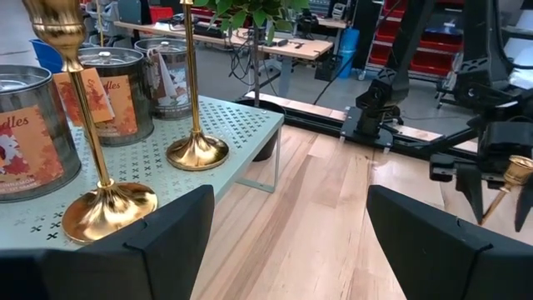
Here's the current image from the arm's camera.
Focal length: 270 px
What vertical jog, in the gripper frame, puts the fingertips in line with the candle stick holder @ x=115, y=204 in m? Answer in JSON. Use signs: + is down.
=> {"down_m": 0.050}
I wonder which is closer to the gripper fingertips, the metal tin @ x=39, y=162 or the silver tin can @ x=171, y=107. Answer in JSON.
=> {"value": "metal tin"}
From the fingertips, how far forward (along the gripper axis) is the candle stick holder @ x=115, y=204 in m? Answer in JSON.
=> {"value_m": 0.079}
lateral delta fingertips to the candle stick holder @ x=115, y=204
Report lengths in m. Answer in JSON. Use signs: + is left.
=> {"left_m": 0.126}
